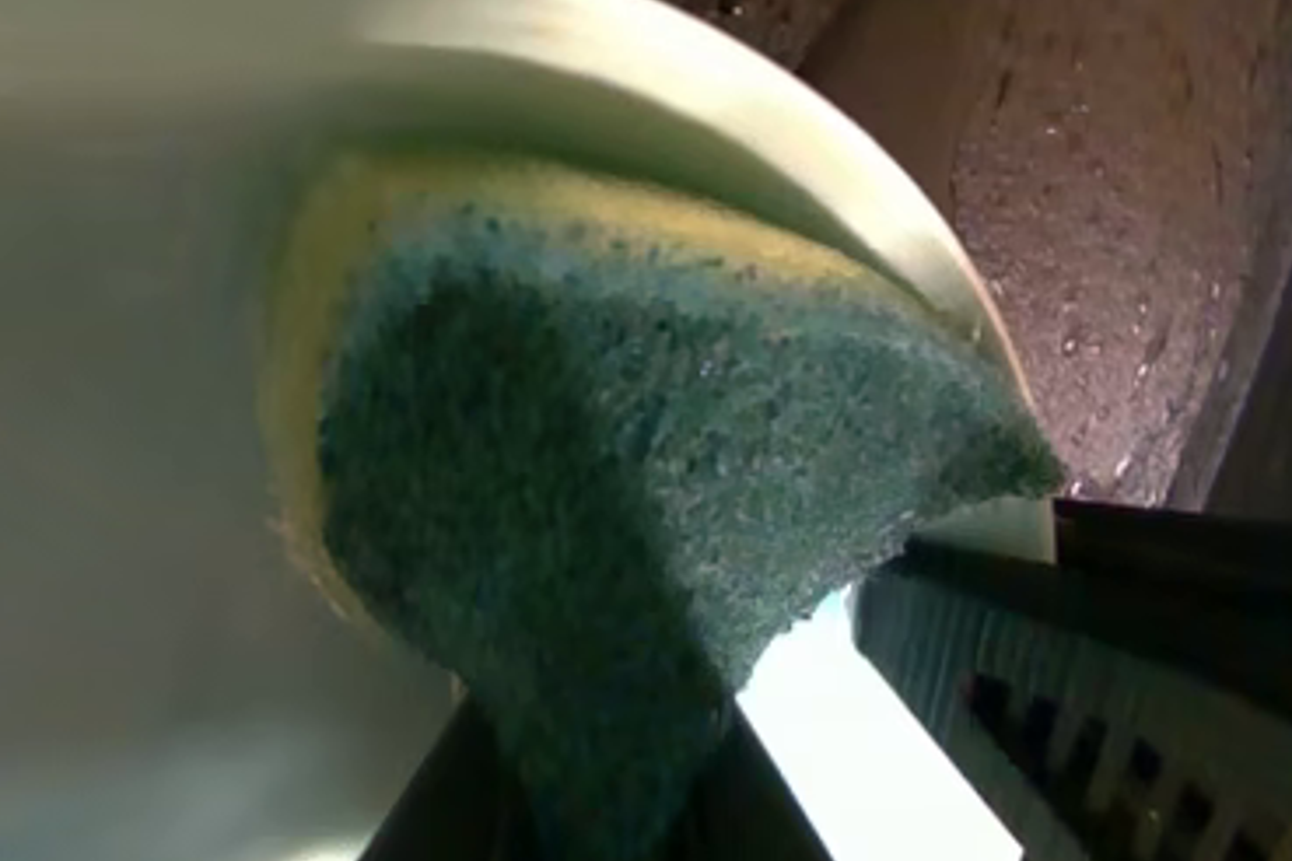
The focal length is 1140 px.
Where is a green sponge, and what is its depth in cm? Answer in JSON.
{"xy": [607, 446], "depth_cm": 6.9}
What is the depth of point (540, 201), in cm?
6.9
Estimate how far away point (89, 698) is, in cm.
7.8
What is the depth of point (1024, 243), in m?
0.131
